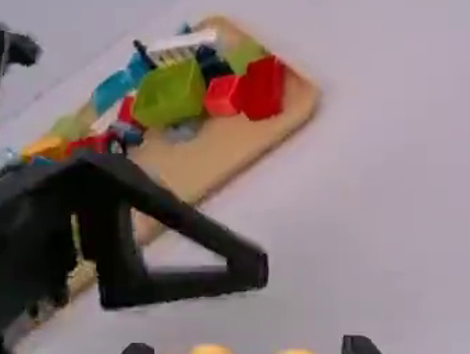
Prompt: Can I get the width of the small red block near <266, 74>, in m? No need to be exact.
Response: 0.04 m

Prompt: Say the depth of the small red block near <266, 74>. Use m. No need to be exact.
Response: 0.51 m

